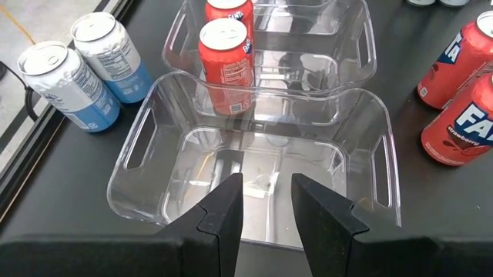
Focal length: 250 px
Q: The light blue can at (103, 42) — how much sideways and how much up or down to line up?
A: left 18.9 cm; up 6.6 cm
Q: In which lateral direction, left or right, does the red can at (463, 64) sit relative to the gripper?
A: right
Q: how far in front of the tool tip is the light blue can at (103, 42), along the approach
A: 22.9 cm
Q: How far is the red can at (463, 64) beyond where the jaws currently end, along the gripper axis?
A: 22.3 cm
